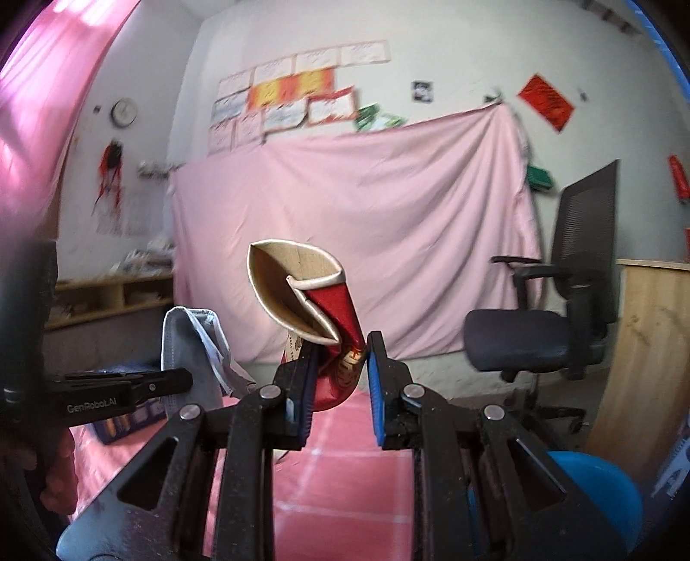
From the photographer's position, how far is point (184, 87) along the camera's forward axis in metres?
1.392

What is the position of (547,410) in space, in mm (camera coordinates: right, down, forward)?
(750, 483, 641)

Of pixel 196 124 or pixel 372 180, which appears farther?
pixel 196 124

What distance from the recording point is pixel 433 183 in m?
1.053

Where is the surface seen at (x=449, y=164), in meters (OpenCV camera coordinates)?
(0.483, -0.493, 1.029)

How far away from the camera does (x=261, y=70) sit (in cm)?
124.2

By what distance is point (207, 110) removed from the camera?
1339 millimetres

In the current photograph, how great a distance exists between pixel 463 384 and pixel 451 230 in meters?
0.738

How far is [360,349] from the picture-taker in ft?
0.332

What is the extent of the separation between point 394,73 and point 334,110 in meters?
0.399

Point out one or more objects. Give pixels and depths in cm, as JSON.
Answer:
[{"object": "crushed paper cup", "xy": [310, 297], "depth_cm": 9.9}]

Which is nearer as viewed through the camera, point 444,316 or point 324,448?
point 324,448

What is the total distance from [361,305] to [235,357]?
732 millimetres

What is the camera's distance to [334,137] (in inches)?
45.45

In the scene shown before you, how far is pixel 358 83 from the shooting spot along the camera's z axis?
3.687 feet

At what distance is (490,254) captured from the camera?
99.4cm

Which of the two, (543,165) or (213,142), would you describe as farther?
(213,142)

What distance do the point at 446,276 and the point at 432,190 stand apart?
374mm
